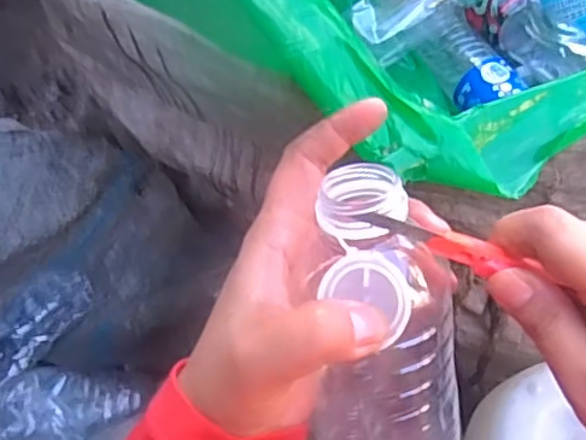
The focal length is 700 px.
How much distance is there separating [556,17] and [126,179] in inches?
19.42

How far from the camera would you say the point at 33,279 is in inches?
33.11

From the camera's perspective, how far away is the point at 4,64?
56.61 inches

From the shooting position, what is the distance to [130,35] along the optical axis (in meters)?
0.53

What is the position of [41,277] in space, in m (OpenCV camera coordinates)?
(-0.276, 0.064, 0.836)

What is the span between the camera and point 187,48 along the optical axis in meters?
0.50

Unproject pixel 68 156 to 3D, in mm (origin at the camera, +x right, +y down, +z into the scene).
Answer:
(-226, -67, 761)

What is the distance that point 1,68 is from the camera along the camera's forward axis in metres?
1.43

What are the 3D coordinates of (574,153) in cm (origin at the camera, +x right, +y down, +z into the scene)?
(18.2, -4.3, 43.0)

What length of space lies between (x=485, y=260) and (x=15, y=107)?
1.27 metres

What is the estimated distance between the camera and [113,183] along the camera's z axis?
810 millimetres

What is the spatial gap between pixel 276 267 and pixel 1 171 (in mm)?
573

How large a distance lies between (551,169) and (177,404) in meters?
0.31

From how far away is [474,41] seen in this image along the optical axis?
2.112 feet

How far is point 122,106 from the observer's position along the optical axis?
764mm

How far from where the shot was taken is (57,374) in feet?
2.69
